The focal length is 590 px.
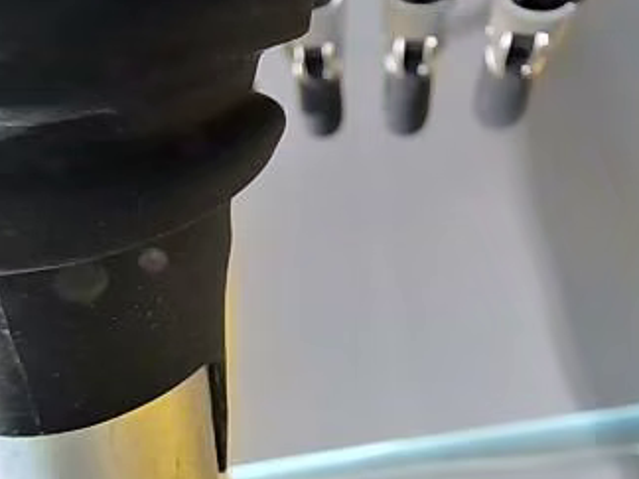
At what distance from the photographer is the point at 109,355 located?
7.2 cm

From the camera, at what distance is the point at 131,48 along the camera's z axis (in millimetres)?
51

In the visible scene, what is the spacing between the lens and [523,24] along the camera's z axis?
146mm

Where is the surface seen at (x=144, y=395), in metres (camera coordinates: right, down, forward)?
(-0.022, 0.020, 0.077)

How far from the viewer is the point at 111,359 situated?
0.07 meters

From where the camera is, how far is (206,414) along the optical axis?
8.8cm

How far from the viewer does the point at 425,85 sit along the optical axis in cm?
17.1

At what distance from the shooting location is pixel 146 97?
0.06 m

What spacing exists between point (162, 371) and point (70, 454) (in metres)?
0.02

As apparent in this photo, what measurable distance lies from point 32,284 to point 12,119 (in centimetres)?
1.9

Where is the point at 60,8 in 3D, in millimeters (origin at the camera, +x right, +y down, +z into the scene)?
(-21, -19, 47)

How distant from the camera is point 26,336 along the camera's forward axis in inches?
2.63

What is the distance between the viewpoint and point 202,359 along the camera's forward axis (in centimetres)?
8.1

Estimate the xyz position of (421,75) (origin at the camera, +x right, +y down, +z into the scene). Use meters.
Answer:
(0.029, -0.047, 0.168)
